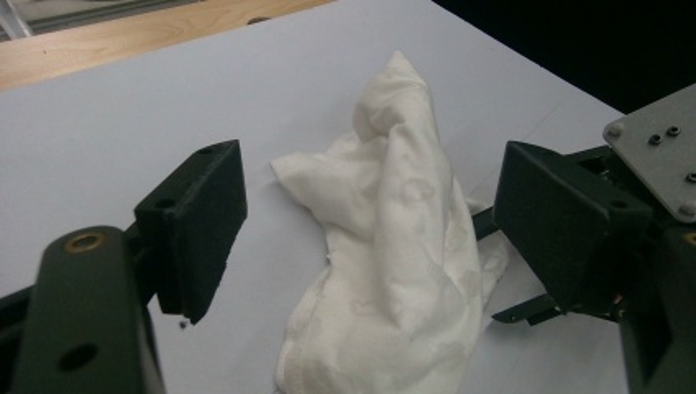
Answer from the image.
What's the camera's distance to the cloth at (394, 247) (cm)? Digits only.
16.7
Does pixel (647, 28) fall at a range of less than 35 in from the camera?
yes
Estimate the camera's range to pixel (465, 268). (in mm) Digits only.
215
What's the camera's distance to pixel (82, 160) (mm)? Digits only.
246
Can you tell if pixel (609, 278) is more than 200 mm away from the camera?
no
